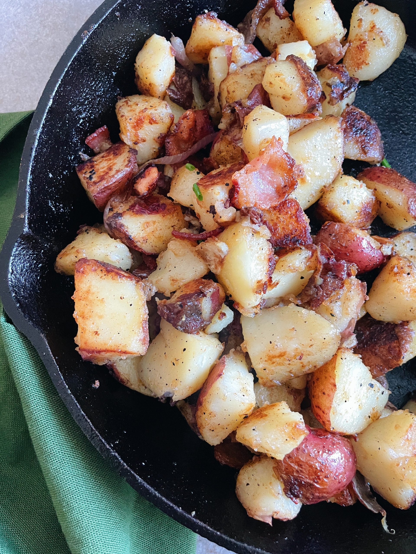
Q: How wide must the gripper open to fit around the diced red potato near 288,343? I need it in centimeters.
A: Approx. 3 centimeters
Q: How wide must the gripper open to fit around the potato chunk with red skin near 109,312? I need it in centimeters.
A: Approx. 3 centimeters
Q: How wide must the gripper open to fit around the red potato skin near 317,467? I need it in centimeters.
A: Approx. 3 centimeters
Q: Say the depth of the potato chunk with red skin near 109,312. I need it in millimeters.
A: Approx. 275 millimeters
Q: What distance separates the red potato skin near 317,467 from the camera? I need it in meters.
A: Approx. 0.28 meters
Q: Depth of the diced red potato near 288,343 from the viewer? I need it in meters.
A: Approx. 0.29 meters
